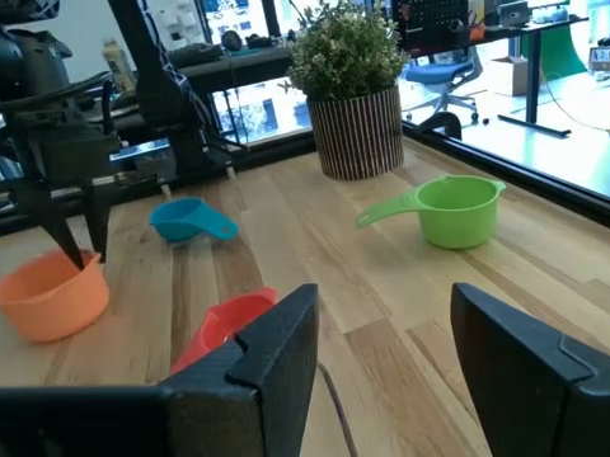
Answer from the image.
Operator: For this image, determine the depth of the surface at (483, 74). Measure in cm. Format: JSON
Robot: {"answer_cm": 366.4}
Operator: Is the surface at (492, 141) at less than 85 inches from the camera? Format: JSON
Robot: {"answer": false}
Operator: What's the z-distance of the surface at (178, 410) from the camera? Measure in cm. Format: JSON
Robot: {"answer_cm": 3.6}
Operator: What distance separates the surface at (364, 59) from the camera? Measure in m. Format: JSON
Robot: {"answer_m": 0.510}
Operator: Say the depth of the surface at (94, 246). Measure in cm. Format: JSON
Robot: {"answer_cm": 43.0}
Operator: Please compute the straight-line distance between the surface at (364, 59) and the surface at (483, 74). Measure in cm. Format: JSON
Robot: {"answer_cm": 374.1}
